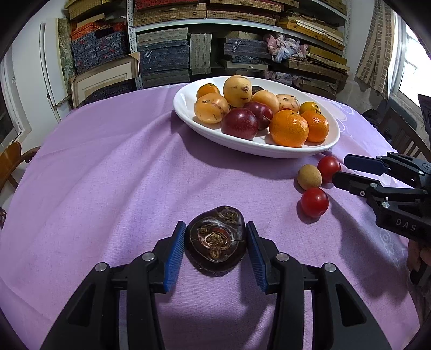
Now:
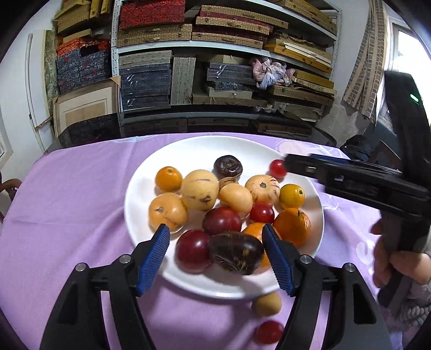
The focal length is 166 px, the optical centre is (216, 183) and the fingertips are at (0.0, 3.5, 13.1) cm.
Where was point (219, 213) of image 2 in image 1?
[255, 103]
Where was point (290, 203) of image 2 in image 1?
[309, 112]
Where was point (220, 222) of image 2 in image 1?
[256, 107]
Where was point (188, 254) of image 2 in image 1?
[235, 120]
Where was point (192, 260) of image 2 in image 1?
[238, 125]
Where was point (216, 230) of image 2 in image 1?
[254, 112]
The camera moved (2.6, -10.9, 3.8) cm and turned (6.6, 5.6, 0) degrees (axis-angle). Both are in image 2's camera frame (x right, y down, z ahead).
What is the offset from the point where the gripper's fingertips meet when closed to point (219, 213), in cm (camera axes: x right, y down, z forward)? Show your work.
Same point in image 1: (255, 103)
Lens distortion: too large to triangulate
Estimated depth ≈ 16.2 cm
Right of the camera = (x - centre x) × depth / focal length = (219 - 216) × 16.2 / 166 = 0.3 cm
Down from the camera = (y - centre y) × depth / focal length = (213 - 183) × 16.2 / 166 = 2.9 cm
Offset = (right, down, depth) - fingertips = (0.3, 2.9, 16.2) - (0.0, 3.5, 13.1) = (0.3, -0.6, 3.1) cm
Between the fingers? no
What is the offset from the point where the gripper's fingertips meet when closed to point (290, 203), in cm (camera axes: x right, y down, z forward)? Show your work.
Same point in image 1: (309, 112)
Lens distortion: too large to triangulate
Estimated depth ≈ 19.4 cm
Right of the camera ≈ 9.4 cm
Down from the camera ≈ 2.5 cm
Offset = (right, down, depth) - fingertips = (9.4, 2.5, 19.4) - (0.0, 3.5, 13.1) = (9.4, -1.0, 6.3) cm
Between the fingers? no
